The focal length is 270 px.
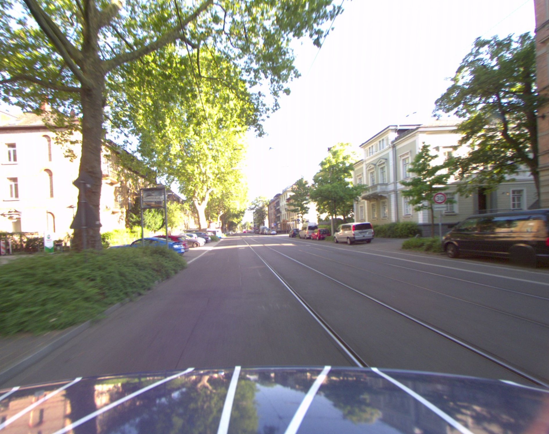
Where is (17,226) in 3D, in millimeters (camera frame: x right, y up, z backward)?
(-27461, -983, -24884)

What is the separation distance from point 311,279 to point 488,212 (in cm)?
2615

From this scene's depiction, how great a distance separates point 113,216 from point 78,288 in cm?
3291

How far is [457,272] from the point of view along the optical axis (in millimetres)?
9967

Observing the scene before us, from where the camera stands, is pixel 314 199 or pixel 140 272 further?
pixel 314 199

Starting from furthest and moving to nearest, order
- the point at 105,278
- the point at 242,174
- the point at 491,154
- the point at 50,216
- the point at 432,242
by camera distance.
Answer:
the point at 242,174 > the point at 50,216 > the point at 491,154 > the point at 432,242 > the point at 105,278

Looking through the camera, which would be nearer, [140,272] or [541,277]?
[140,272]

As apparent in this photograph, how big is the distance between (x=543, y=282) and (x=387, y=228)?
1997 cm

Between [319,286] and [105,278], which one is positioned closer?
[105,278]

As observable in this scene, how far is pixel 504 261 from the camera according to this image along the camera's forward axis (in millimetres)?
11094

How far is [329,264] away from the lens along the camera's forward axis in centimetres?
1215

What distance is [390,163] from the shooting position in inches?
1202

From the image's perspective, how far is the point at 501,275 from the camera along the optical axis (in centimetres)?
958

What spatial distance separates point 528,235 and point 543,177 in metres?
8.94

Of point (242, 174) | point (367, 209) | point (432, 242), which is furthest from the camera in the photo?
point (242, 174)

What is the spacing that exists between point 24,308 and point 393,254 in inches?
645

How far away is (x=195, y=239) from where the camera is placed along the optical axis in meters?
28.1

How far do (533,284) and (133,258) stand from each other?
11.7 m

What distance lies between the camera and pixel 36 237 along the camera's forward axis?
24151mm

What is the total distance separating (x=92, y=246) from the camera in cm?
755

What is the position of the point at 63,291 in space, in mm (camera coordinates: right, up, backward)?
(-4023, -1415, -4464)

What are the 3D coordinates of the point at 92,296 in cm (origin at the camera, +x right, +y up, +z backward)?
(-362, -157, -474)

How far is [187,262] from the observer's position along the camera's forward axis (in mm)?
14489
